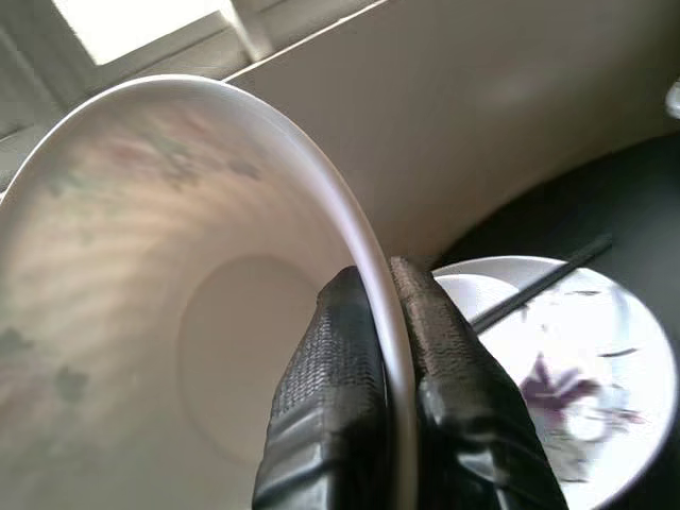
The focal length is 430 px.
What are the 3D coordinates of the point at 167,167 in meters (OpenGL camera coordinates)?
(-0.046, 0.022, -0.115)

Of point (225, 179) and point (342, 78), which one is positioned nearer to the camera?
point (225, 179)

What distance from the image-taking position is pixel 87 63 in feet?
1.290

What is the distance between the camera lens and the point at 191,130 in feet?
0.311

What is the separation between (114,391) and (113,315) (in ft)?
0.084

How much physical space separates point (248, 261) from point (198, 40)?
1.131 ft

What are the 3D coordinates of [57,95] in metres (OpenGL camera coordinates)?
(-0.255, 0.139, -0.385)

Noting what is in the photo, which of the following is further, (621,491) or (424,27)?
(424,27)

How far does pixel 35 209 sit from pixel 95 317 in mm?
42

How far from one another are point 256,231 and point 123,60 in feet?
1.151

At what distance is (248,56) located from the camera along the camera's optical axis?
41.8 centimetres

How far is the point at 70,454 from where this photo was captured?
0.451ft

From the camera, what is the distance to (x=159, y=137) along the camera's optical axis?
100 millimetres

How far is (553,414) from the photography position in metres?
0.220

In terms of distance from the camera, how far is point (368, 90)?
15.49 inches

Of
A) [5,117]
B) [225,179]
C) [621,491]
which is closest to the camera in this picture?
[225,179]

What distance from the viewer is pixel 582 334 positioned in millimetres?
246

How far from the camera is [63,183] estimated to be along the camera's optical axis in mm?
113

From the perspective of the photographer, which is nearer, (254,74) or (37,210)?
(37,210)

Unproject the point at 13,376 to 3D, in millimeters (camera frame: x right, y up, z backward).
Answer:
(-102, -40, -133)

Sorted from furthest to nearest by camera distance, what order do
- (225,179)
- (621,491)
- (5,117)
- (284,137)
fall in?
1. (5,117)
2. (621,491)
3. (225,179)
4. (284,137)

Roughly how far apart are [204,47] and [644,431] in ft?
1.431
